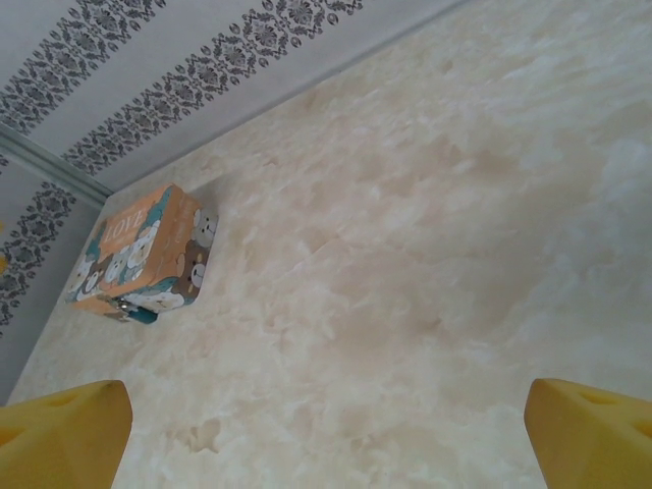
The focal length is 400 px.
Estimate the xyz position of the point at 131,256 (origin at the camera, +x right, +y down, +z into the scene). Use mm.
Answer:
(-211, 8, 433)

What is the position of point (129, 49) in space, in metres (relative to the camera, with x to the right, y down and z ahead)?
(-0.283, -0.288, 0.572)

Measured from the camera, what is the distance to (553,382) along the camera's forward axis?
0.09 metres

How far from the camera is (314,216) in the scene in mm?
397

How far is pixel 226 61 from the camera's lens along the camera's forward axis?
0.57 metres

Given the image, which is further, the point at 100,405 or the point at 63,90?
the point at 63,90

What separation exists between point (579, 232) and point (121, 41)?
617 mm

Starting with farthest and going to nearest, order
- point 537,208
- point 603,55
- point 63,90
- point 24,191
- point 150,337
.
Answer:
point 24,191 > point 63,90 > point 150,337 > point 603,55 > point 537,208

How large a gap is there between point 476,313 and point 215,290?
28.4 centimetres

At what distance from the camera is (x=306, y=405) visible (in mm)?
296

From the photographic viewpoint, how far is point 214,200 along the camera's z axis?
0.54m

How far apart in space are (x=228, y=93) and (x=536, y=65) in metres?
0.44

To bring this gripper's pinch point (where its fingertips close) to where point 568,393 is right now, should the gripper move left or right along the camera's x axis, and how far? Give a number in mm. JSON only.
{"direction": "right", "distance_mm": 49}

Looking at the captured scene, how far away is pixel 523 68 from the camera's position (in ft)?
1.07

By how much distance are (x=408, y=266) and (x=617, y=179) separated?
0.465 ft

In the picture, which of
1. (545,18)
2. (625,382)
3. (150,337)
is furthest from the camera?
(150,337)

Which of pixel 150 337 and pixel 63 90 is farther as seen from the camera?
pixel 63 90

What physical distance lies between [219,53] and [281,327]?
415mm

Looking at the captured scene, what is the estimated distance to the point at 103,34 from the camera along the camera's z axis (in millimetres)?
557

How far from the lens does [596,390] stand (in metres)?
0.08

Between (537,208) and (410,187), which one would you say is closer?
(537,208)

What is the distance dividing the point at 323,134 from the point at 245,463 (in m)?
0.34

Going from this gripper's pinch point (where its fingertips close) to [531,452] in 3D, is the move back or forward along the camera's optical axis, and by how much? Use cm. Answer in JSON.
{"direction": "forward", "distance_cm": 10.8}

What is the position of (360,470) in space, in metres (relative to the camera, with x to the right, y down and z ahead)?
(0.021, 0.138, 0.248)

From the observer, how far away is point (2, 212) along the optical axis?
0.75 metres

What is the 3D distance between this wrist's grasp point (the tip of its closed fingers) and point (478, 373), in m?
0.17

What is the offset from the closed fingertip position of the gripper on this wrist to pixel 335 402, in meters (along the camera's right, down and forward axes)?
(0.006, 0.073, 0.188)
